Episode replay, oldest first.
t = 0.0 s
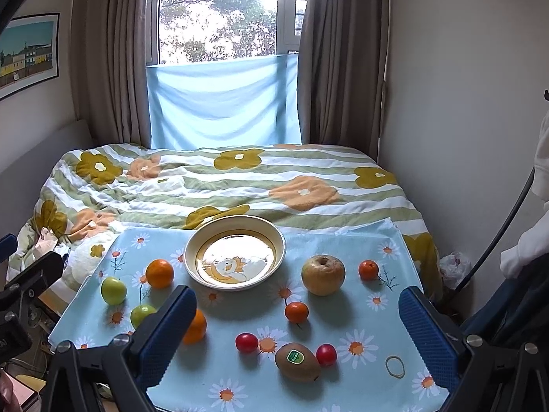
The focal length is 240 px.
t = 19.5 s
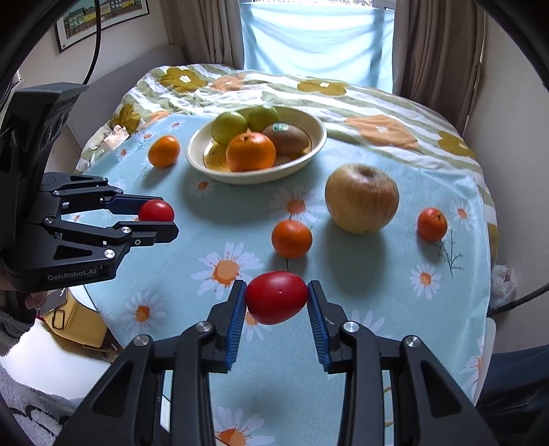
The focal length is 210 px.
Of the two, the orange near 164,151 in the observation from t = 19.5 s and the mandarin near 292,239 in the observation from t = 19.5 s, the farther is the orange.
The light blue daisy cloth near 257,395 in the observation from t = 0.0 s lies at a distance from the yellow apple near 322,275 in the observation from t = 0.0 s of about 21 centimetres.
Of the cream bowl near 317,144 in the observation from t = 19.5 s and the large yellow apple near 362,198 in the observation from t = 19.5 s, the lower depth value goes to the large yellow apple.
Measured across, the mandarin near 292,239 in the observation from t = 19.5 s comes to 4 centimetres.
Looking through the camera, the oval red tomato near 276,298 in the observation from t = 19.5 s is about 10 centimetres away.
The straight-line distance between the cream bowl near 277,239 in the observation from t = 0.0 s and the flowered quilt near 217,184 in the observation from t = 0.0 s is 68 centimetres.
